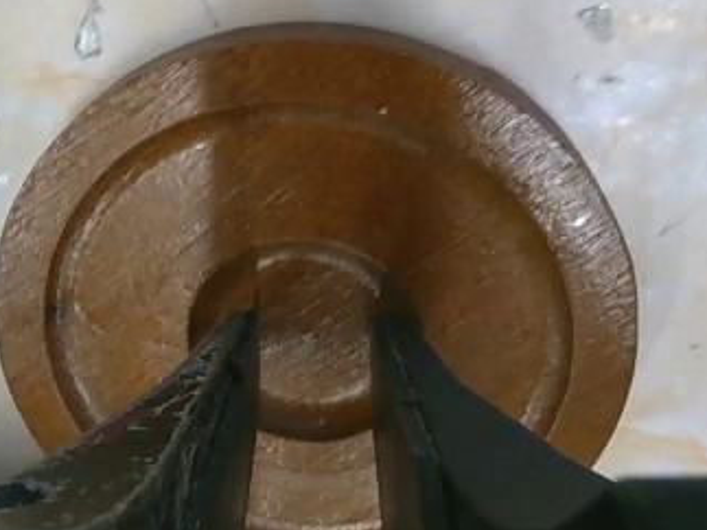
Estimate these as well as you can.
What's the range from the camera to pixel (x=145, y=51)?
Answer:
13.4 centimeters.
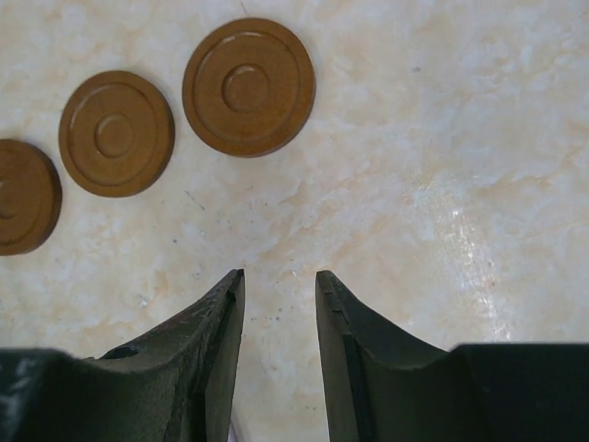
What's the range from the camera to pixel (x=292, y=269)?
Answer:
30.8 centimeters.
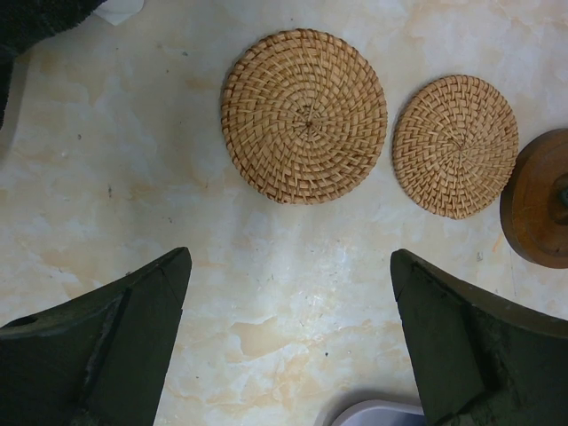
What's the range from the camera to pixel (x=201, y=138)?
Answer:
20.9 centimeters.
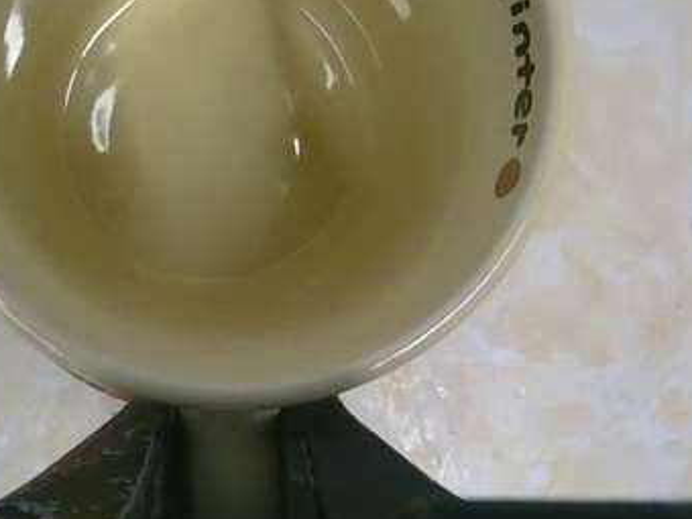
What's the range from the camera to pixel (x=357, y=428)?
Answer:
10.4 centimeters.
